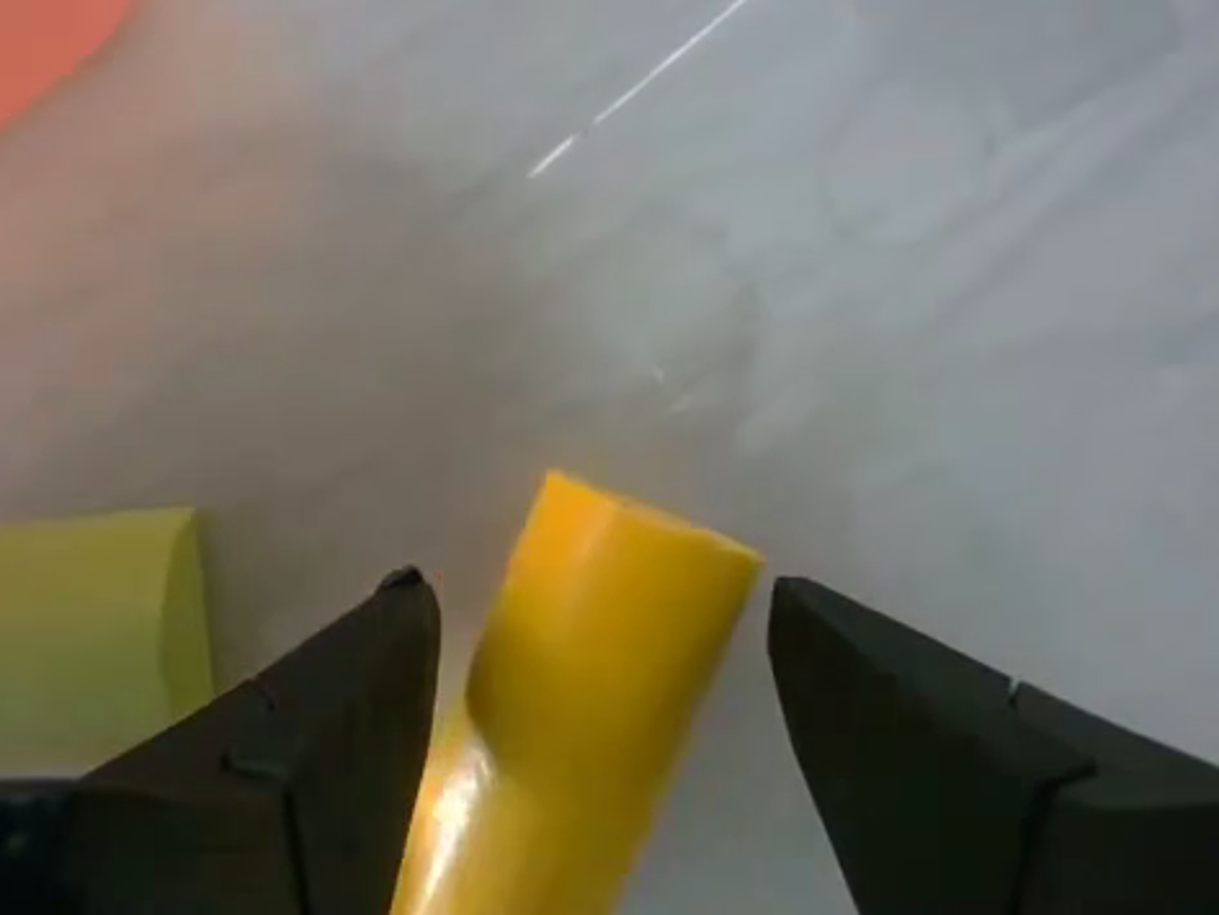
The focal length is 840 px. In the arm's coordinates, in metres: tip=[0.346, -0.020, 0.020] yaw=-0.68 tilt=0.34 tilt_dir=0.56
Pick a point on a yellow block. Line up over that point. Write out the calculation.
Yellow block: pixel (624, 586)
Going straight down, the gripper lands at: (610, 609)
Gap right in the picture ≈ 0.001 m
Gap up in the picture ≈ 0.003 m
Picture right, in the arm's axes = (cos(yaw), sin(yaw)) = (cos(-0.68), sin(-0.68)) = (0.778, -0.629)
Picture up, in the arm's axes = (-sin(yaw), cos(yaw)) = (0.629, 0.778)
Move = gap right × picture right + gap up × picture up = 0.001 × (0.778, -0.629) + 0.003 × (0.629, 0.778) = (0.003, 0.002) m
New position = tip + move = (0.346, -0.020) + (0.003, 0.002) = (0.349, -0.018) m
Distance to move = √(0.003² + 0.002²) = 0.004 m
Lined up before moving (within 0.02 m)? 0.004 < 0.02, so yes
